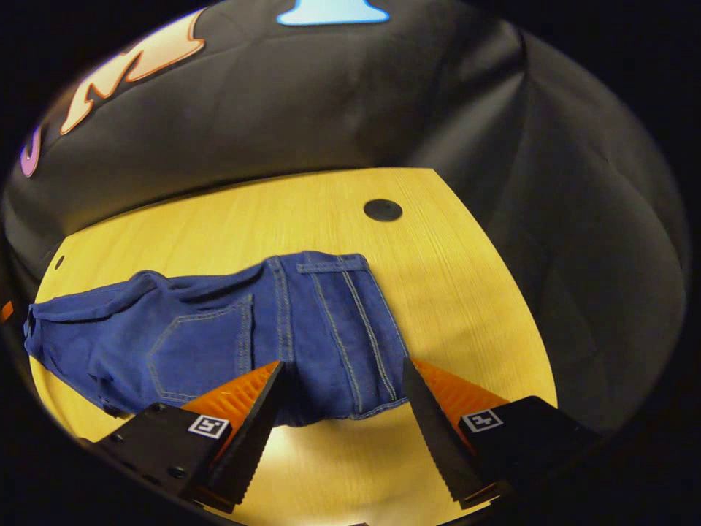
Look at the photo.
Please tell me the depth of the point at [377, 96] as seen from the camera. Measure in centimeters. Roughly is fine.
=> The depth is 28 cm.
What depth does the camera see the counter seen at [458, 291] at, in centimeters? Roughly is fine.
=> Looks like 23 cm.
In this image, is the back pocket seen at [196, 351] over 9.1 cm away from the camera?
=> Yes
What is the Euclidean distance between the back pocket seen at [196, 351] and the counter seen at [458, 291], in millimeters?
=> Best guess: 271 mm.
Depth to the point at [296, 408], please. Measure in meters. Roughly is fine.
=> The camera is 0.13 m from the point at [296, 408].
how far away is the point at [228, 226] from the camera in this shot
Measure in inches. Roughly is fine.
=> Roughly 12 in.
